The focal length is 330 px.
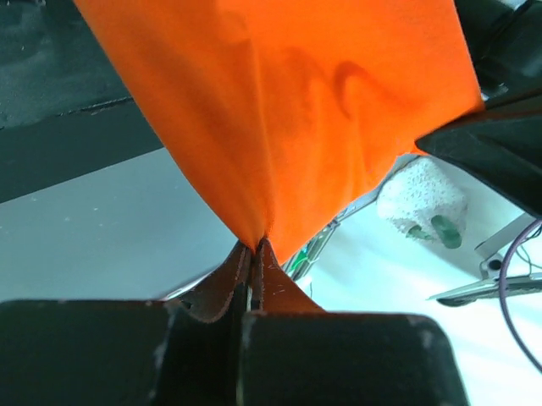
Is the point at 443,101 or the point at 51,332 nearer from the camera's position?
the point at 51,332

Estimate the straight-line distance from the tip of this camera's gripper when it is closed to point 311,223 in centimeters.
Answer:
3.5

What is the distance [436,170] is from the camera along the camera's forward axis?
82.0 centimetres

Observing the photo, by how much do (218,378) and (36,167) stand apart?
8.55 inches

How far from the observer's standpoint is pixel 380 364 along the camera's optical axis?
0.030 metres

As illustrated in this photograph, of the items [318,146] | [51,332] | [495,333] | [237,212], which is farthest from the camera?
[495,333]

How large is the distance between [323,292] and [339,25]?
0.939 meters

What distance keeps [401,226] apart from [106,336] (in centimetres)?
93.7

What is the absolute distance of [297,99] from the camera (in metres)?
0.159

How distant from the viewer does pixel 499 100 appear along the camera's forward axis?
16.4 cm

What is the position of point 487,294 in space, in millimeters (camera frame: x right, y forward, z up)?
(493, 743, -203)

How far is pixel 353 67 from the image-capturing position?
168 mm

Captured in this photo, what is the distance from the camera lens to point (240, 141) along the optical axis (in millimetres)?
141

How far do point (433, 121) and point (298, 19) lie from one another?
0.293 ft

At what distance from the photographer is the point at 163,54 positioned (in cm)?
13.2

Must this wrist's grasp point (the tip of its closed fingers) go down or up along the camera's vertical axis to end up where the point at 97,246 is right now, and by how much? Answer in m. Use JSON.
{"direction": "down", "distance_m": 0.022}

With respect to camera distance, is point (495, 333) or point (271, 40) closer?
point (271, 40)

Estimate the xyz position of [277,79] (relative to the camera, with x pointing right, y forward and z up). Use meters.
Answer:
(0.004, 0.155, 0.059)

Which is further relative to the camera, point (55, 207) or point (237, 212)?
point (55, 207)

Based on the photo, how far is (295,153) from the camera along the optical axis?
15.8cm

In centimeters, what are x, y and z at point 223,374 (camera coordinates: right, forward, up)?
(-0.9, 6.1, -3.1)

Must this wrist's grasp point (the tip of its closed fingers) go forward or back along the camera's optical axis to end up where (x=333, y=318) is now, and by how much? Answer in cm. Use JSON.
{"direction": "back", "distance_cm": 11.6}

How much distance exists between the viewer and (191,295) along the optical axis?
0.082 metres

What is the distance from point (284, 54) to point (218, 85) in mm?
41

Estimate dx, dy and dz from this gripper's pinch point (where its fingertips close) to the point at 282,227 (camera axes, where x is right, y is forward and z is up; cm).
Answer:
(1.2, 0.4, 0.7)

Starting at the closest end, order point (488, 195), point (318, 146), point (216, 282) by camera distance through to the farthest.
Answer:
point (216, 282) → point (318, 146) → point (488, 195)

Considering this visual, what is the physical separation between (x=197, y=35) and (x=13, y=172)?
0.158 m
